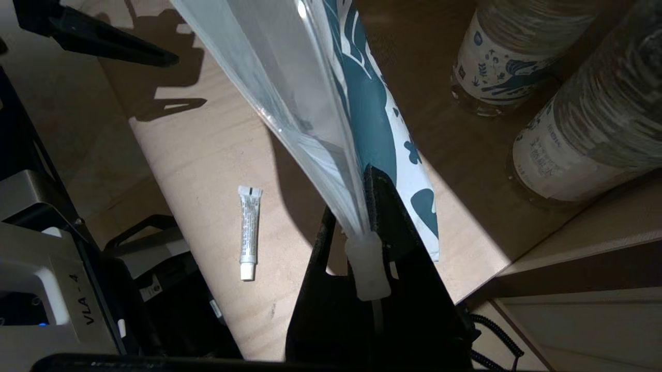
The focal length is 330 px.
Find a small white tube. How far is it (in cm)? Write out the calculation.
Pixel: (249, 192)
Edges: (250, 187), (250, 280)
Span in the image = 280 - 187 = 93 px
Physical span: about 7.5 cm
Distance = focal length * physical span / span in the image = 330 * 7.5 / 93 = 26.6 cm
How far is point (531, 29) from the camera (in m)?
0.200
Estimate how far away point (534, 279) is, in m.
0.199
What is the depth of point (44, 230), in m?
0.376
